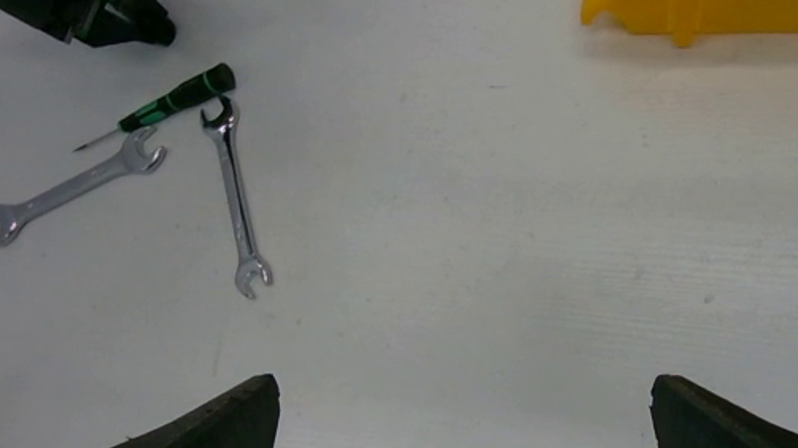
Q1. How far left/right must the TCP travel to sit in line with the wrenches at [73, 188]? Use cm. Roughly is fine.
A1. From here, 29cm to the left.

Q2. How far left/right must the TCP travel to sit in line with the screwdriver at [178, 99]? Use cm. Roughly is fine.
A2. From here, 20cm to the left.

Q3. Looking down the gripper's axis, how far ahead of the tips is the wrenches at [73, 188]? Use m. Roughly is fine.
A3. 0.29m more.

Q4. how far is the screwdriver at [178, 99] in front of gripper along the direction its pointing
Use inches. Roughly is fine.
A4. 12in in the pointing direction.

